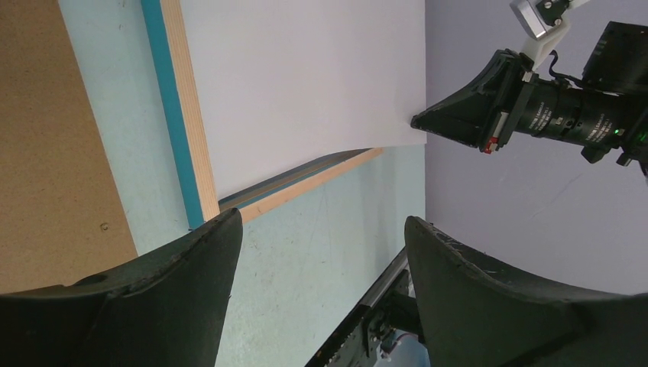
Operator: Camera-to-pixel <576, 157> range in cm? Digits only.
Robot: 66.2
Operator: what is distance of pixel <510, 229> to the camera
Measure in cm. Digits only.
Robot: 77.0
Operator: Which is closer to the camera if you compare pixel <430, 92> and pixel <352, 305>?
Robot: pixel <352, 305>
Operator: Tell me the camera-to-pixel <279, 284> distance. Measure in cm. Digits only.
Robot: 35.4
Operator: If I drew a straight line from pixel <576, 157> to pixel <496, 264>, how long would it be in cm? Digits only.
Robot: 74.3
